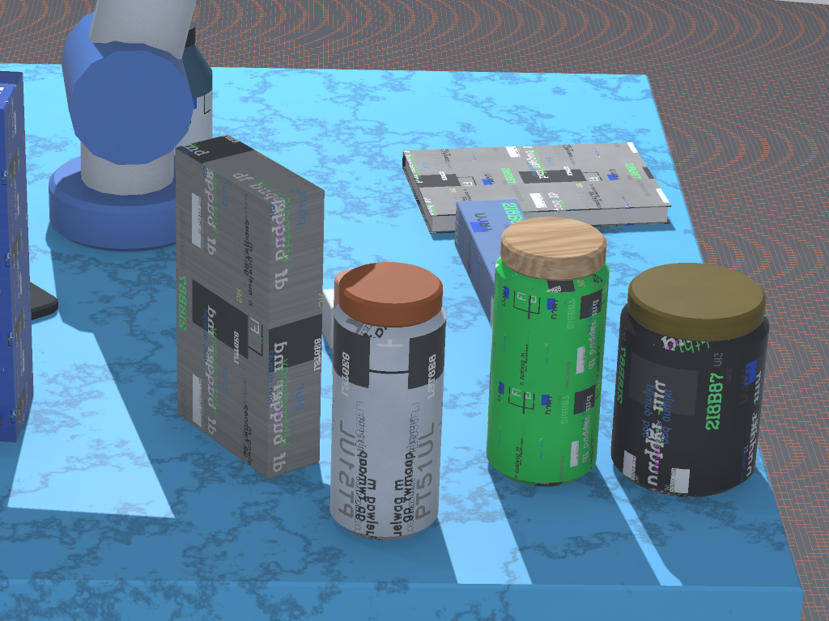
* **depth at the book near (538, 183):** 6.7 feet
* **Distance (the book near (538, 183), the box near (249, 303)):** 1.5 feet
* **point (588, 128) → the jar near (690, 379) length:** 2.0 feet
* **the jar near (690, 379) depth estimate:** 5.2 feet
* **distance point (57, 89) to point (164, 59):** 1.1 feet
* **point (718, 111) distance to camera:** 14.1 feet
